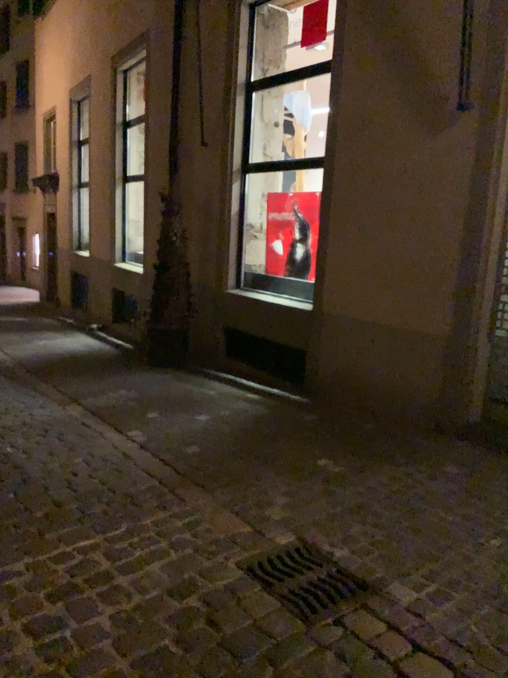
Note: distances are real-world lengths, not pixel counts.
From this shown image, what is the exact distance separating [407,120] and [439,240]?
38.0 inches

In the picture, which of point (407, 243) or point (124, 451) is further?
point (407, 243)

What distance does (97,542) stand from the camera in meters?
2.70

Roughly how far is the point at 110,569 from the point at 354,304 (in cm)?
311

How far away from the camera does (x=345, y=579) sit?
2.50m

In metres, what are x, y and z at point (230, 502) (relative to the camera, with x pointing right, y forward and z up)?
(-0.13, 3.19, -0.91)

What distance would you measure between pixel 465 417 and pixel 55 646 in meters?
3.10

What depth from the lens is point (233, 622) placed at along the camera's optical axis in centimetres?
218

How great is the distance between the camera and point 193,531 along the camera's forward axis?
2860 millimetres

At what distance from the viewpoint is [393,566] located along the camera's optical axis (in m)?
2.58

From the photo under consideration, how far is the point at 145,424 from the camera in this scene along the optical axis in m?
4.49

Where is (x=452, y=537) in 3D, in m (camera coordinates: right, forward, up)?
(0.98, 2.82, -0.97)

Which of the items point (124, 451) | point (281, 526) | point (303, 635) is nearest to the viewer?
point (303, 635)

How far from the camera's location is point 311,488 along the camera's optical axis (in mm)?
3345

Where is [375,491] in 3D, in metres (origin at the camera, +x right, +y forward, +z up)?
(0.70, 3.30, -0.88)

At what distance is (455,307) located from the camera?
13.6 ft

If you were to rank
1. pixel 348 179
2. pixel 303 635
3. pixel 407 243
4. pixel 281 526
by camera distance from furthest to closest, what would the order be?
pixel 348 179 > pixel 407 243 > pixel 281 526 > pixel 303 635

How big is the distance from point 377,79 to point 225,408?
2.95m

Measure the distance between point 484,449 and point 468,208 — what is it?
166 cm

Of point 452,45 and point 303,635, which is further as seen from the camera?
point 452,45

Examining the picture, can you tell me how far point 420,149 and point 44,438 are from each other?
3460 millimetres

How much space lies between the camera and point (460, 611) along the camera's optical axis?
2.26 m

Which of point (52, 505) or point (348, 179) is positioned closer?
point (52, 505)
